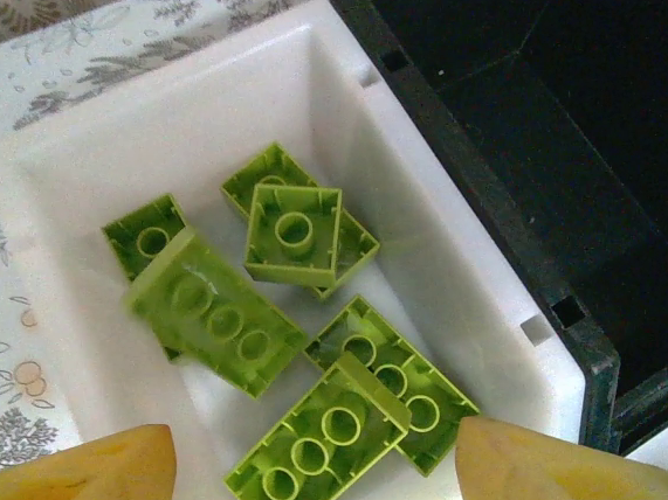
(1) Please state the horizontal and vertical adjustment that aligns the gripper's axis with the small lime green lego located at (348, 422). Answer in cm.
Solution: right 1.2 centimeters, then down 3.8 centimeters
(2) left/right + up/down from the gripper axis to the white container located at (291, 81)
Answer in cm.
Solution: left 0.8 centimeters, then up 6.4 centimeters
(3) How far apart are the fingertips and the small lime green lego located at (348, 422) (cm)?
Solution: 6.1 centimeters
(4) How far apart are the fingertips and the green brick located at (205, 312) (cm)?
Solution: 7.8 centimeters
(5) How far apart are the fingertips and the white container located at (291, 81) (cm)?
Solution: 12.5 centimeters
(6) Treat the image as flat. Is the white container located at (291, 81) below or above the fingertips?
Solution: above
